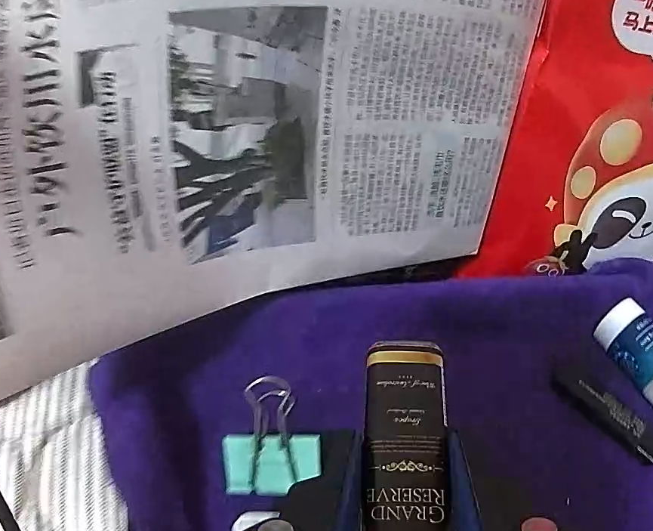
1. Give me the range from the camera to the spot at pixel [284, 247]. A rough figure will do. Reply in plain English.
In this image, the depth of the spot at pixel [284, 247] is roughly 21 cm.
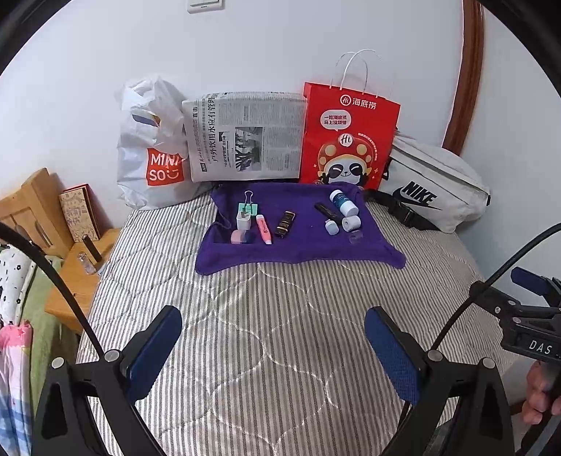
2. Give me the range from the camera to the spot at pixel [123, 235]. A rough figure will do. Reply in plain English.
In this image, the depth of the spot at pixel [123, 235] is roughly 42 cm.
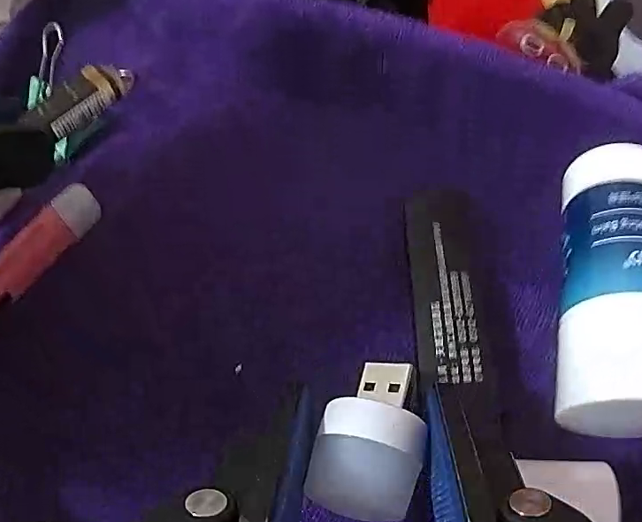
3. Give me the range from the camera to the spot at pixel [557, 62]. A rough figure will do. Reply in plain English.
In this image, the depth of the spot at pixel [557, 62] is roughly 16 cm.
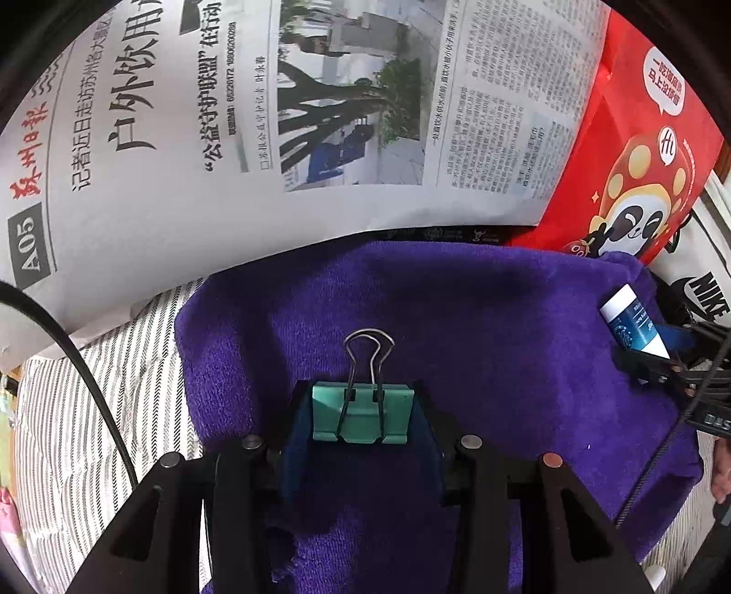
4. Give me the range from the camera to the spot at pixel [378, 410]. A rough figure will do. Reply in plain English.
In this image, the depth of the spot at pixel [378, 410] is roughly 11 cm.
